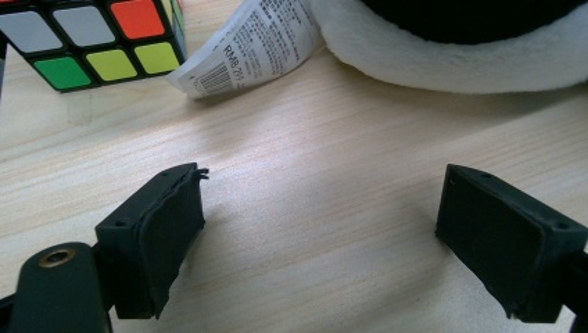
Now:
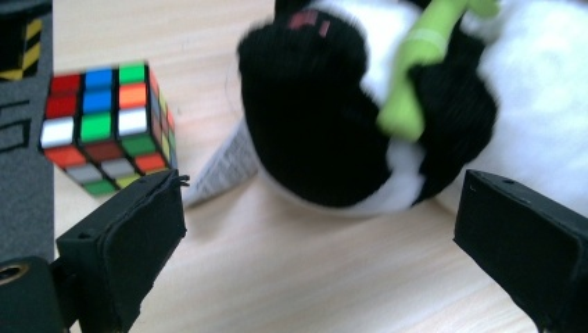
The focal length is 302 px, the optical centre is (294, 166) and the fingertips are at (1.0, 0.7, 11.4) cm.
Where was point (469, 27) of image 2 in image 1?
out of view
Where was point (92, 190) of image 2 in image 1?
[57, 82]
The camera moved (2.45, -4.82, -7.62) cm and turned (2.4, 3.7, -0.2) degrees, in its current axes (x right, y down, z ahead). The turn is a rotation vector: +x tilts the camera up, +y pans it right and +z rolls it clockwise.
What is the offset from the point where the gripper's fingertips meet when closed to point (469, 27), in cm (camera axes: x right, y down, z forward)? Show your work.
Match in image 1: out of view, so can't triangulate
Depth by eye ≈ 14.9 cm
Right of the camera ≈ 8.8 cm
Down from the camera ≈ -7.0 cm
Offset = (right, down, depth) - fingertips = (8.8, -7.0, 14.9) - (1.0, 0.7, 11.4) = (7.8, -7.7, 3.5) cm
If I closed now, would that point be between the fingertips? no
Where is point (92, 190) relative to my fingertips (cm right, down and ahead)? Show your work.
Match in image 1: (57, 82)
Lens distortion: small
Corrected for the turn = (57, 82) rotated by (-2.4, -3.7, 0.2) degrees = (27, 90)
Parallax in y = 90 - 190 = -100 px
Pixels from centre = 90 - 166 = -76 px
Depth = (focal length × move down - pixels from centre × move ahead) / parallax = (302 × (-4.82) - (-76) × (-7.62)) / (-100) = (-1455.64 - 579.12) / (-100) = -2034.76 / (-100) = 20.3 cm
Right of the camera ≈ -13.7 cm
Down from the camera ≈ 1.6 cm
Offset = (right, down, depth) - fingertips = (-13.7, 1.6, 20.3) - (1.0, 0.7, 11.4) = (-14.7, 0.9, 8.9) cm
If I closed now, would that point be between the fingertips? no
